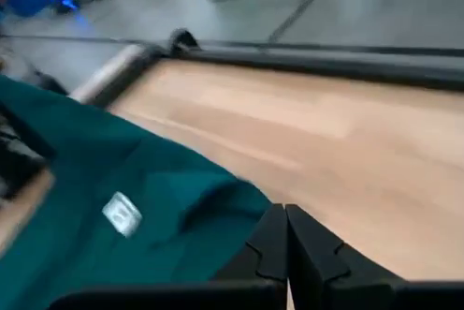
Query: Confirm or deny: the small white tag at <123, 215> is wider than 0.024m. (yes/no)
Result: Yes
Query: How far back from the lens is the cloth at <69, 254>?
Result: 0.389m
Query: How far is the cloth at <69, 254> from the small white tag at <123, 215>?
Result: 0.085m
